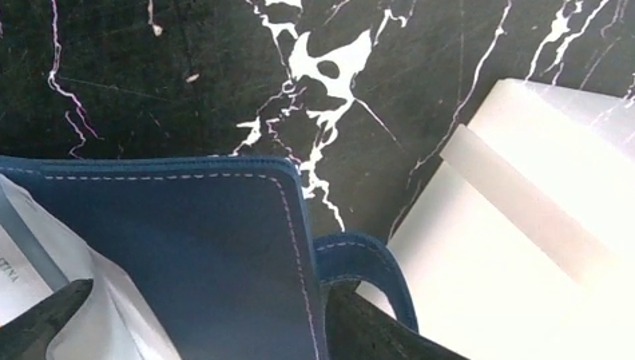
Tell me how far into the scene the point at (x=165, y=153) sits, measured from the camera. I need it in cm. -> 16.1
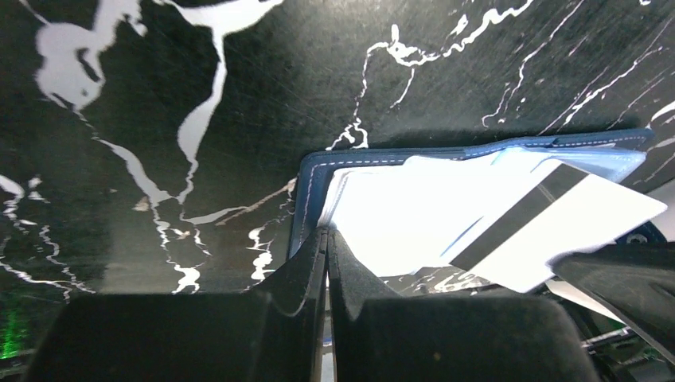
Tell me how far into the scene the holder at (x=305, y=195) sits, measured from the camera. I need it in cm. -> 12.3
